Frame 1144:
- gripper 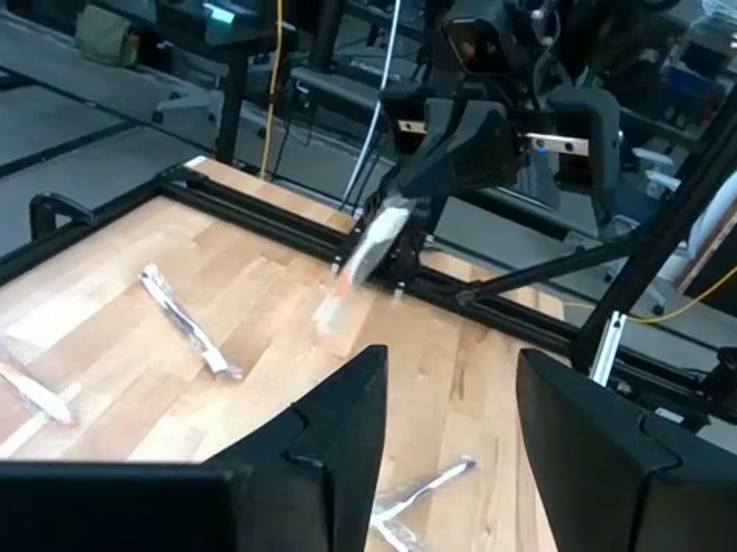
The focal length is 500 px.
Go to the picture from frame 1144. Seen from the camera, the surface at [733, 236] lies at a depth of 302.4 centimetres.
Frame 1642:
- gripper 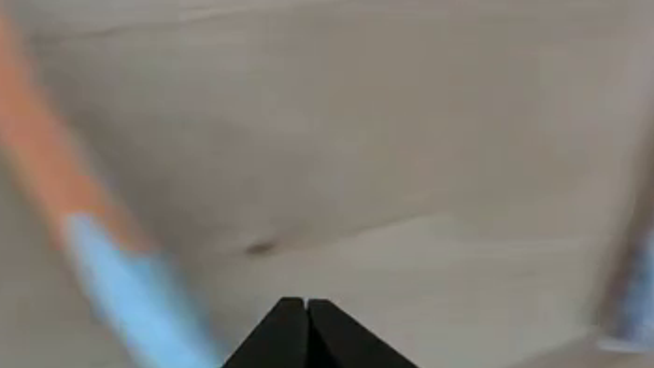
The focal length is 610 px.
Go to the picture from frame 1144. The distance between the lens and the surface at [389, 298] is 78.4 centimetres.
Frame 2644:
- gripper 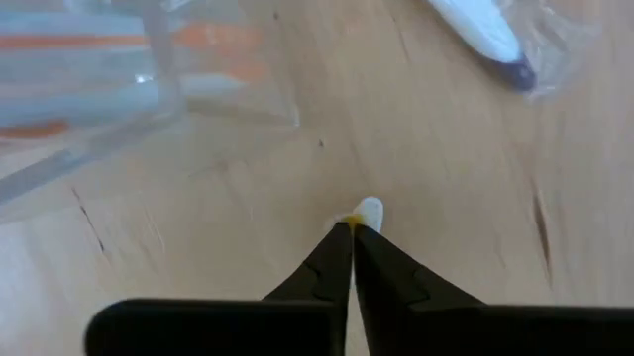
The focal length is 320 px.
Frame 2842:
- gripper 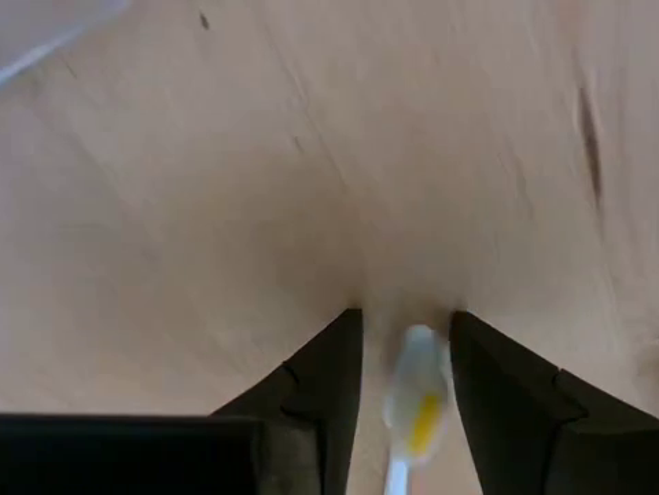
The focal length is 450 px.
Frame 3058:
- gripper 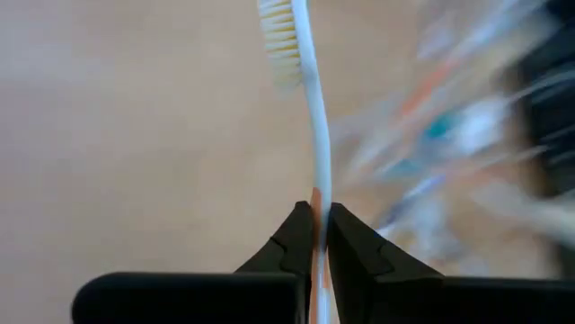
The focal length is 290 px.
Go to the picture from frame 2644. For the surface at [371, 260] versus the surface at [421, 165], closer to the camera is the surface at [371, 260].
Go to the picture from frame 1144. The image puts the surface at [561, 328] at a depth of 82.0 centimetres.
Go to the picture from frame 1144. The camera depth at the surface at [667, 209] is 63.6 centimetres.
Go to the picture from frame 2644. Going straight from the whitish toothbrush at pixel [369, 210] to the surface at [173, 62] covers 9.0 centimetres.
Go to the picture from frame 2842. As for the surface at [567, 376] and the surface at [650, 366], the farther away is the surface at [650, 366].
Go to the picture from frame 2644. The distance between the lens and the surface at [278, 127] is 11.8 centimetres.
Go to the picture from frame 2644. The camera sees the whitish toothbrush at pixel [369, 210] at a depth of 11.8 centimetres.
